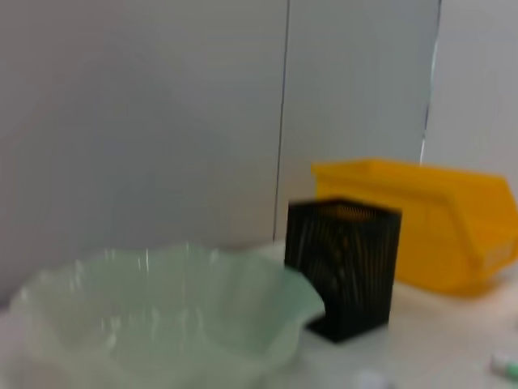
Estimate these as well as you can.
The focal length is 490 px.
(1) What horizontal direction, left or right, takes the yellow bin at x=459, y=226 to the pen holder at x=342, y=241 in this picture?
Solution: left
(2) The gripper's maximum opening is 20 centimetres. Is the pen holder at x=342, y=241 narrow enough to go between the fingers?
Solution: Yes
